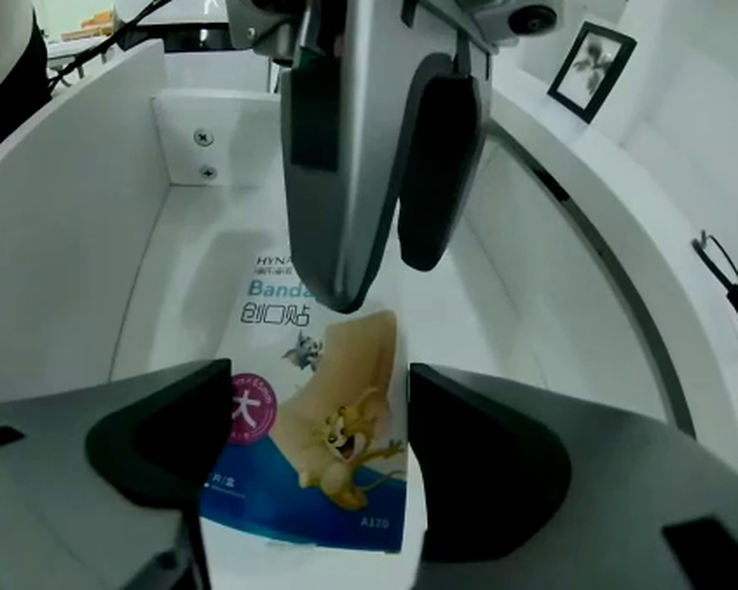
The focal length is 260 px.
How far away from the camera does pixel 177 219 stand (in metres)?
0.16

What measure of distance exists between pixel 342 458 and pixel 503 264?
0.20 m

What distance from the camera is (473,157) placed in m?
0.10

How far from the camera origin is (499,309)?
0.703 ft

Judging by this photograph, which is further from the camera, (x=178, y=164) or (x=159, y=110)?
(x=178, y=164)

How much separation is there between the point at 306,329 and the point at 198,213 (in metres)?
0.14

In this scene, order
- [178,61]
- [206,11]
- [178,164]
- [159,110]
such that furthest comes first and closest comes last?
[178,61]
[206,11]
[178,164]
[159,110]

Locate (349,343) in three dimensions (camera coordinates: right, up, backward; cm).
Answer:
(-0.8, -2.0, -11.1)

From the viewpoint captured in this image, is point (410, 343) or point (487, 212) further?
point (487, 212)

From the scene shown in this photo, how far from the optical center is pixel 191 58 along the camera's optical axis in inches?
20.00

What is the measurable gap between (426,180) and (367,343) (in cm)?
7.5

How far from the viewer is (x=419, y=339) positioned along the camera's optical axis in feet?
0.60

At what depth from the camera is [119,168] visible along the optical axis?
92 mm

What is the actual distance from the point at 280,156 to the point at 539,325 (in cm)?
24.1

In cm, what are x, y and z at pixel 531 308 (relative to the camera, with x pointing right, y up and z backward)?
(12.7, -1.4, -20.0)

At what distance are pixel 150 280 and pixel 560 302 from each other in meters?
0.28

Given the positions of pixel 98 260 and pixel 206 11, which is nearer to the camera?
pixel 98 260

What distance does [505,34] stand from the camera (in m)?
0.06

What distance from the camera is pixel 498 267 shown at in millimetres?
229

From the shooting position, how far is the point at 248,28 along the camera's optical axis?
0.07m

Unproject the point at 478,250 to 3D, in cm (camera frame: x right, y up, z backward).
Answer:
(10.3, 3.8, -24.1)

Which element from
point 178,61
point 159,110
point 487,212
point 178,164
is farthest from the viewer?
point 178,61

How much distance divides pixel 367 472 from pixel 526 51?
808 mm
